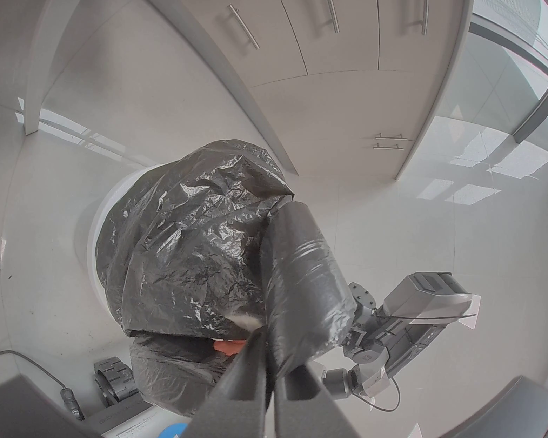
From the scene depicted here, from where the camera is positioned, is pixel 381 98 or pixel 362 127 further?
pixel 362 127

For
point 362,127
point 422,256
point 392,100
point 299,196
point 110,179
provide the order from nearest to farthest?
1. point 110,179
2. point 392,100
3. point 362,127
4. point 422,256
5. point 299,196

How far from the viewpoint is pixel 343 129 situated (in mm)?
759

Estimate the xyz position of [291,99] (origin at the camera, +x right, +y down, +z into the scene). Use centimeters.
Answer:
(7.0, -47.2, 65.0)

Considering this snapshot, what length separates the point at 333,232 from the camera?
1.115 m

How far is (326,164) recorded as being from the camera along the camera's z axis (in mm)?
1089

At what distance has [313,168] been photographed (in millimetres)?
1166

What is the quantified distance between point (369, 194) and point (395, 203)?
17.4 cm

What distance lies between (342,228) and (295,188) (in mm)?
429

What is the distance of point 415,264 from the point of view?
0.890 metres

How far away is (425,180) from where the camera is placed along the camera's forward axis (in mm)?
962

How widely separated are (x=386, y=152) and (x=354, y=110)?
0.329 meters

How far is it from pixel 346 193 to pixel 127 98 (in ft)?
3.807

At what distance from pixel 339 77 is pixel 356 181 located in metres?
0.735

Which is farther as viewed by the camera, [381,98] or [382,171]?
[382,171]

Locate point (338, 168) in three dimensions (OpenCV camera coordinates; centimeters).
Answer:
(39.9, -31.9, 109.7)

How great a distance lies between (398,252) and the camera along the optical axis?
94.6 cm

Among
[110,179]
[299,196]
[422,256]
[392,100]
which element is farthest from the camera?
[299,196]

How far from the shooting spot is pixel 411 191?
0.986 metres

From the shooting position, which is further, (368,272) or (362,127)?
(368,272)

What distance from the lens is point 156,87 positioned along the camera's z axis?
38.0 cm

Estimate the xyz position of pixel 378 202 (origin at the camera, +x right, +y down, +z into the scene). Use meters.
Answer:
(0.651, -0.114, 1.050)

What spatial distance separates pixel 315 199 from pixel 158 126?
0.993m
